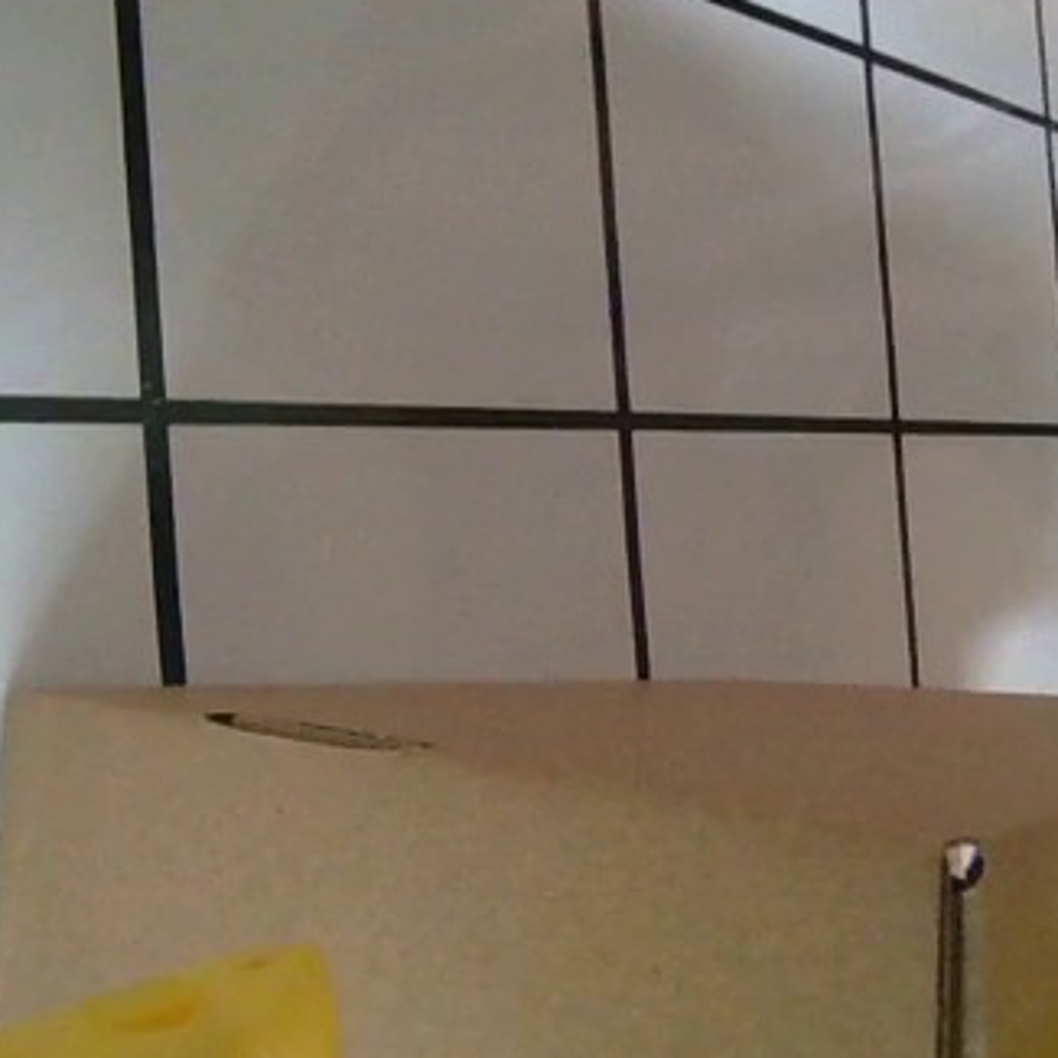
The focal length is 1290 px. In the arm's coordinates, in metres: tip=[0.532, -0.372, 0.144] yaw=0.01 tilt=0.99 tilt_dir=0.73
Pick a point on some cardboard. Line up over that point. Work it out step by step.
Cardboard: pixel (691, 1030)
Where the gripper would land: (723, 1003)
Error right in the picture ≈ -0.003 m
Error up in the picture ≈ -0.001 m
Picture right, in the arm's axes = (cos(yaw), sin(yaw)) = (cos(0.01), sin(0.01)) = (1.000, 0.010)
Picture up, in the arm's axes = (-sin(yaw), cos(yaw)) = (-0.010, 1.000)
Move = error right · picture right + error up · picture up = -0.003 · (1.000, 0.010) + (-0.001) · (-0.010, 1.000) = (-0.003, -0.001) m
Goal = tip + move = (0.532, -0.372) + (-0.003, -0.001) = (0.529, -0.373) m
Distance to move = √((-0.003)² + (-0.001)²) = 0.003 m
Lined up already (within 0.02 m)? 0.003 < 0.02, so yes
